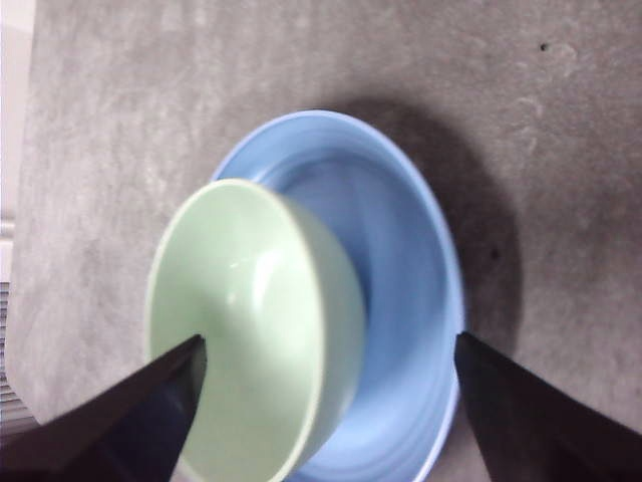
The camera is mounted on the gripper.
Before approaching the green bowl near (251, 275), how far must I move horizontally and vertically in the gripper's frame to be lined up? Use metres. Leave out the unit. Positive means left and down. (0.045, 0.041)
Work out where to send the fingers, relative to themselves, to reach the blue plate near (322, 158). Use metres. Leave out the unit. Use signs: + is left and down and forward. (0.004, -0.026, 0.132)
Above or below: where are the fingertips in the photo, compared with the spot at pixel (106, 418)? above
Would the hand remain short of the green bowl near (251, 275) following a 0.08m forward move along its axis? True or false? true
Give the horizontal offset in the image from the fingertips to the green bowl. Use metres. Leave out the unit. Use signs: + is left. 0.045
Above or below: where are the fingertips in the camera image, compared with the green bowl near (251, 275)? below
